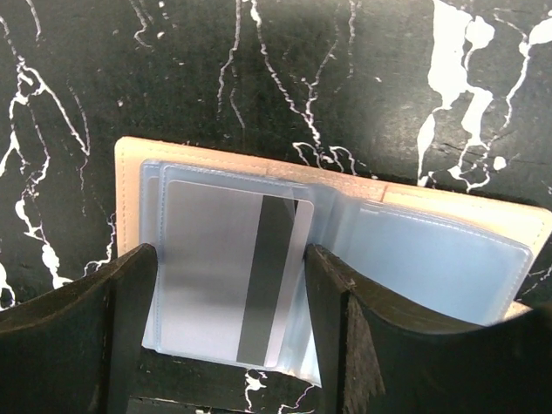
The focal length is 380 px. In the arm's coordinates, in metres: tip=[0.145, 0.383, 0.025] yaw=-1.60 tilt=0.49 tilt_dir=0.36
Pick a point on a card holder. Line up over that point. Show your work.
Card holder: pixel (230, 224)
Going straight down, the gripper lands at: (229, 252)
Error right in the image ≈ 0.001 m
Error up in the image ≈ 0.012 m
Image right, in the arm's axes = (cos(yaw), sin(yaw)) = (cos(-1.60), sin(-1.60)) = (-0.029, -1.000)
Image up, in the arm's axes = (-sin(yaw), cos(yaw)) = (1.000, -0.029)
Move = error right × image right + error up × image up = 0.001 × (-0.029, -1.000) + 0.012 × (1.000, -0.029) = (0.012, -0.001) m
Target = tip + move = (0.145, 0.383) + (0.012, -0.001) = (0.157, 0.382) m
Distance to move = √(0.012² + (-0.001)²) = 0.012 m
Already lined up (within 0.02 m)? 0.012 < 0.02, so yes
